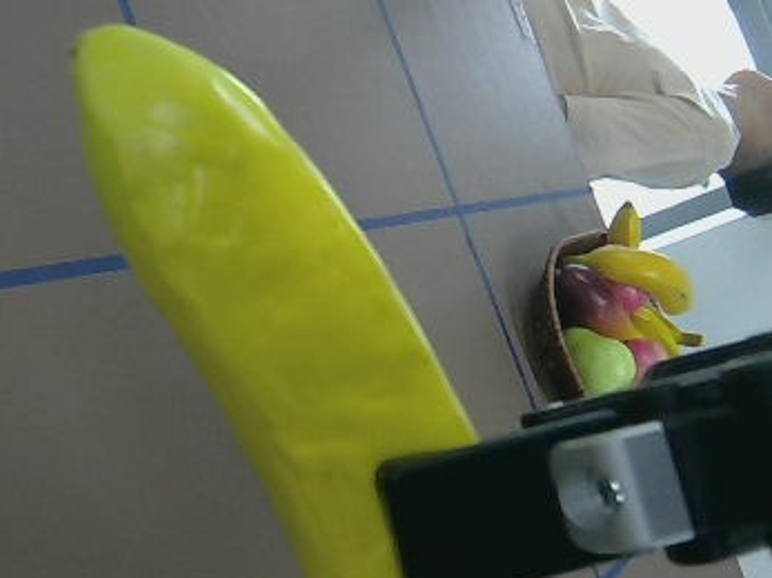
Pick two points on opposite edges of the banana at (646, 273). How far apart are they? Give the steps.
Physical size ~ 12.2 cm
Edge pixels: (596, 248), (691, 296)
Size in pixels = sqrt((691 - 596)**2 + (296 - 248)**2) = 106 px
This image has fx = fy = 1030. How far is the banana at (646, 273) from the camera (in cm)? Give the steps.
Depth = focal length * physical size / size in pixels = 1030 * 12.2 / 106 = 118.5 cm
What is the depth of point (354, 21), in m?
1.009
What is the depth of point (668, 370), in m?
0.180
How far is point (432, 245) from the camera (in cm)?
97.8
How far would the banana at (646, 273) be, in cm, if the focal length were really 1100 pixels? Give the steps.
Depth = focal length * physical size / size in pixels = 1100 * 12.2 / 106 = 126.6 cm
